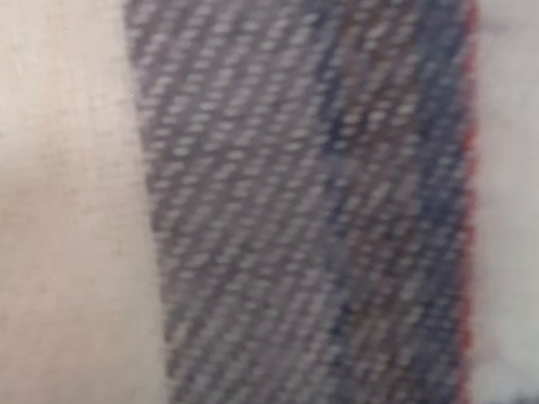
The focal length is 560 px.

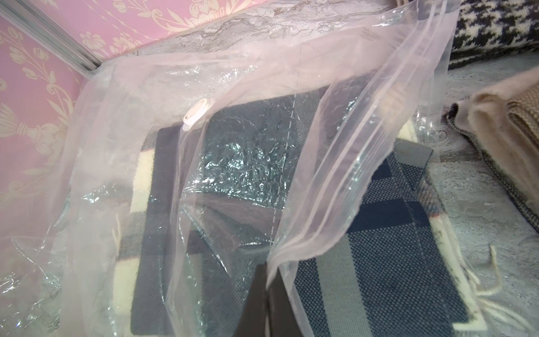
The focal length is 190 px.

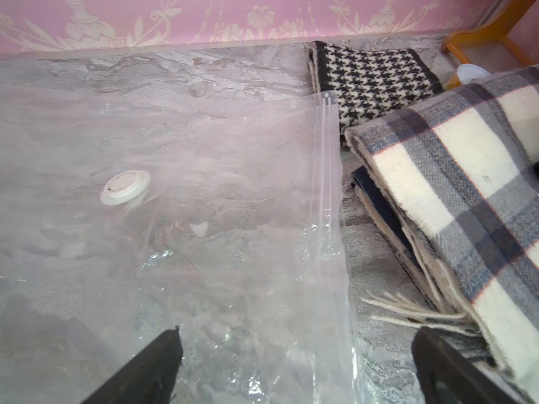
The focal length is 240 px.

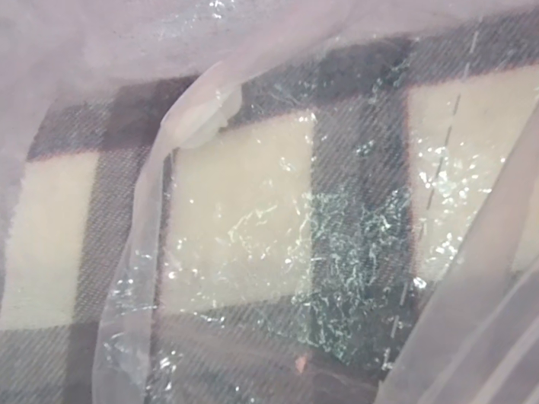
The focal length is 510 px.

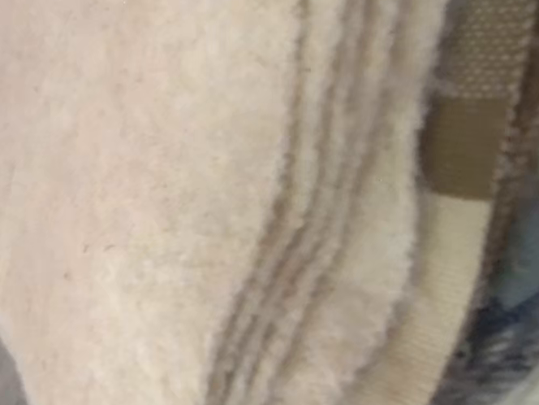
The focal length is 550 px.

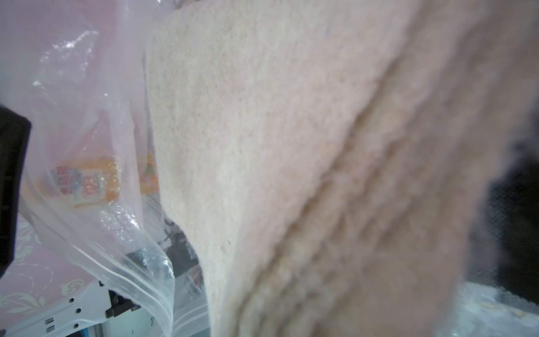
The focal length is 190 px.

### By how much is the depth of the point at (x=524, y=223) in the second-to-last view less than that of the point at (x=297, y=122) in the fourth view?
11.7 cm.

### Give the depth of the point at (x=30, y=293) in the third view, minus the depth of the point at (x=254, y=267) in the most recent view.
19.6 cm.

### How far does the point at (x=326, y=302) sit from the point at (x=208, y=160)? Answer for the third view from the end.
10.3 cm.

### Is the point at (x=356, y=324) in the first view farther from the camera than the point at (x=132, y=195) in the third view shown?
No.

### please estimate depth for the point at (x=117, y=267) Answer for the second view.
25.4 cm.

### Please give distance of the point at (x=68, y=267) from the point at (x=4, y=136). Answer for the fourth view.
10.7 cm.

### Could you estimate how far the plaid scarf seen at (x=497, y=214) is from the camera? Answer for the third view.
21.0 cm.

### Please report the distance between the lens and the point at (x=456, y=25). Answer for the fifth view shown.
14.7 cm.

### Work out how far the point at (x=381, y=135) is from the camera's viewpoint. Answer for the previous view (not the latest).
15.2 cm.

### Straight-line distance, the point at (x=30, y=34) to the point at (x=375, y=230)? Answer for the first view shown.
5.5 cm.

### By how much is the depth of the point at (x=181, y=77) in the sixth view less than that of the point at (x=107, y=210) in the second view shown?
16.6 cm.

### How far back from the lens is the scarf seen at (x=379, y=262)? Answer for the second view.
15.8 cm.

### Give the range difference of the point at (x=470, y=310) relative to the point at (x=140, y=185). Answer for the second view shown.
-14.1 cm.

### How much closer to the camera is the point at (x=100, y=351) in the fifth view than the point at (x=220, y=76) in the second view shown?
16.5 cm.

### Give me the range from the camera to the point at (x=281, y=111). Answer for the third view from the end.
28.2 cm.

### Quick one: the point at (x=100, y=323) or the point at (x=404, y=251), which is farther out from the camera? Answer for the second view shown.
The point at (x=100, y=323).

